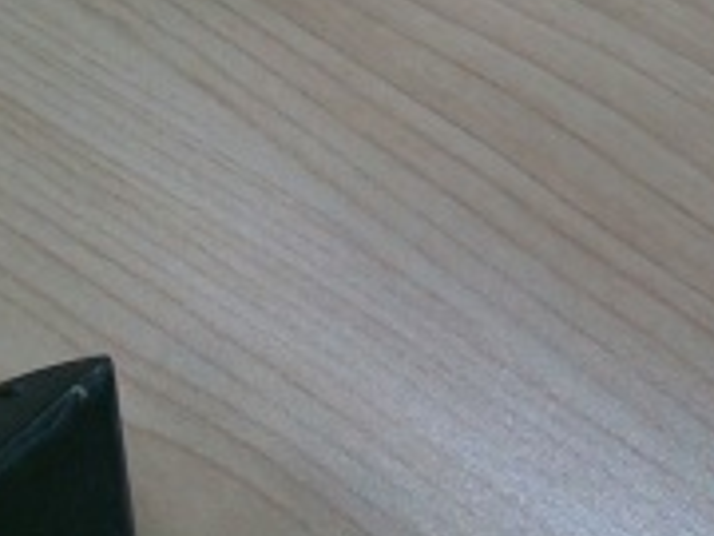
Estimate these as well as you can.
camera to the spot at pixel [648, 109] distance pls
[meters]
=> 0.135
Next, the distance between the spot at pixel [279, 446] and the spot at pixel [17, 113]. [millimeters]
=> 76
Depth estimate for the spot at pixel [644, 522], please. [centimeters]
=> 10.1
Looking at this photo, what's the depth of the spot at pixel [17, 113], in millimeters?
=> 151
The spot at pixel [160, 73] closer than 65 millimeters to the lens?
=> No
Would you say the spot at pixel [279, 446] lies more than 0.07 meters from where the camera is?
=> Yes
